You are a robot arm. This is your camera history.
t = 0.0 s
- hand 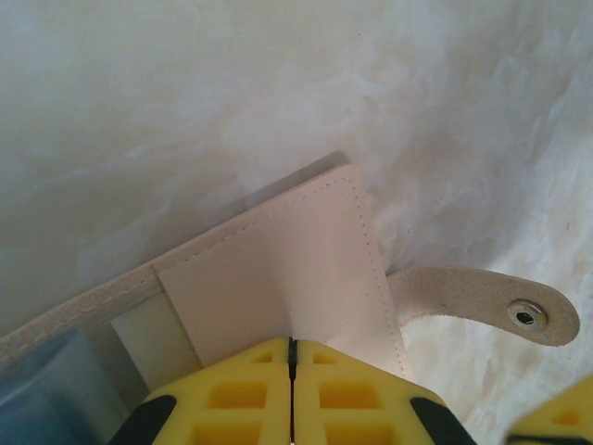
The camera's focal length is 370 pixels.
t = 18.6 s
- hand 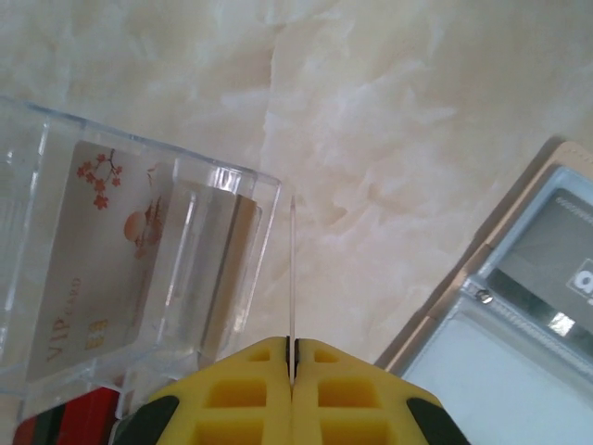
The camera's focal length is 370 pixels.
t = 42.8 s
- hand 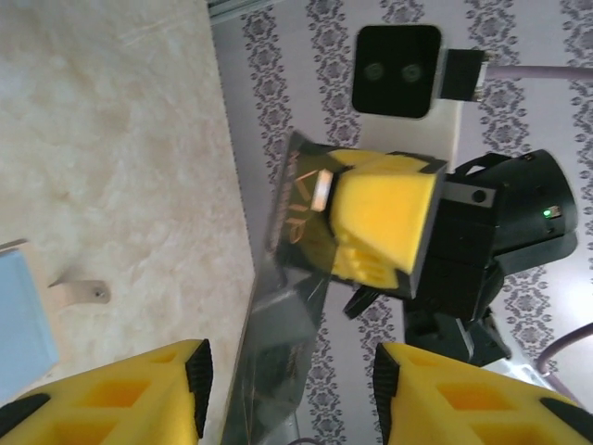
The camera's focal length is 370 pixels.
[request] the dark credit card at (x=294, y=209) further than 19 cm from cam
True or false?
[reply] false
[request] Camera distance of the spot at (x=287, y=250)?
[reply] roughly 10.3 cm
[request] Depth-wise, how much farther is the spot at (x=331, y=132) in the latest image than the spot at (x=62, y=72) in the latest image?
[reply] roughly 35.3 cm
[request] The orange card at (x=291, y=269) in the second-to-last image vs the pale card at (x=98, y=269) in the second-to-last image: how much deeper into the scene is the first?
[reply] roughly 4.3 cm
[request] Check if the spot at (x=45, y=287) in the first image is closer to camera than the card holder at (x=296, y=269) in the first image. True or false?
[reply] true
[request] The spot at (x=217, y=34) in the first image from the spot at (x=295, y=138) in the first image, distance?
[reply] roughly 2.9 cm
